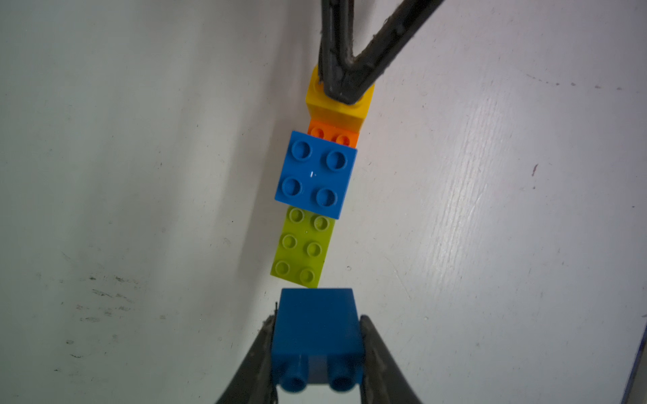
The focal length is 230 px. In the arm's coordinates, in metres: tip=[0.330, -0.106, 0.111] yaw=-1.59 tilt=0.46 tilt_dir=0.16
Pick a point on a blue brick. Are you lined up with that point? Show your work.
Blue brick: pixel (317, 336)
Going straight down, the gripper lands at: (319, 327)
Offset right in the picture ≈ 0.001 m
Offset up in the picture ≈ 0.006 m, after correcting for the viewing angle (in raw pixels, the point is below the landing spot)
Picture right, in the arm's axes = (cos(yaw), sin(yaw)) = (cos(-1.59), sin(-1.59)) = (-0.019, -1.000)
Picture up, in the arm's axes = (-sin(yaw), cos(yaw)) = (1.000, -0.019)
Move = offset right × picture right + offset up × picture up = 0.001 × (-0.019, -1.000) + 0.006 × (1.000, -0.019) = (0.006, -0.001) m
Target = tip + move = (0.330, -0.106) + (0.006, -0.001) = (0.336, -0.107) m
Length of the move = √(0.006² + (-0.001)²) = 0.006 m
Lined up (within 0.02 m)? 0.006 < 0.02, so yes
